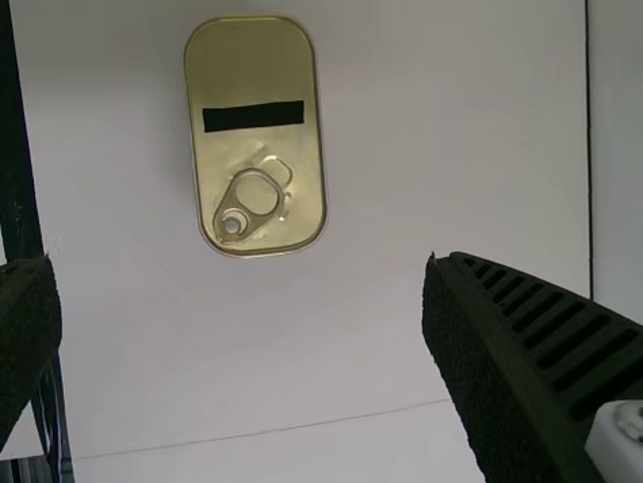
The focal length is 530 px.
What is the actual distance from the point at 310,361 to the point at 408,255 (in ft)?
0.258

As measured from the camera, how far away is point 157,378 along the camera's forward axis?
0.888 ft

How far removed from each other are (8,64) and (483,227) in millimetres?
258

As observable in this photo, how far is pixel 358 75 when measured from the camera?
0.912 ft

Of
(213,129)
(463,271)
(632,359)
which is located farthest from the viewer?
(213,129)

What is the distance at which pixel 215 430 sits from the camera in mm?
281

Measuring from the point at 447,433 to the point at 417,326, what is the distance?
0.068 metres

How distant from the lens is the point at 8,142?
242mm

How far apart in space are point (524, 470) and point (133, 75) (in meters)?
0.242

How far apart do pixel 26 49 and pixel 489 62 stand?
0.237 metres

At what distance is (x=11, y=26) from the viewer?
0.775 ft

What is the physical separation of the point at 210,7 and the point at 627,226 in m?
0.248

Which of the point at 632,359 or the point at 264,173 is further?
the point at 264,173

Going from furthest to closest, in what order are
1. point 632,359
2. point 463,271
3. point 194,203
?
point 194,203
point 463,271
point 632,359

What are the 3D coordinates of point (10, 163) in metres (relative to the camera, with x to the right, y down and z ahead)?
(-0.149, -0.038, 0.243)

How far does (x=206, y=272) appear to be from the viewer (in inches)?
10.66

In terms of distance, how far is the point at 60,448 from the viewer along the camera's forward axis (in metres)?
0.263

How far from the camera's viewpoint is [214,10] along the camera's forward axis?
0.257m

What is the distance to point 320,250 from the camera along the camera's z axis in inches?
11.16

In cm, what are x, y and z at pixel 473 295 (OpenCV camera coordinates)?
(2.7, 1.0, 10.0)

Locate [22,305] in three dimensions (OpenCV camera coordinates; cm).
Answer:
(-5.6, 1.2, 9.5)

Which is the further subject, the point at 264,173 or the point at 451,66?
the point at 451,66
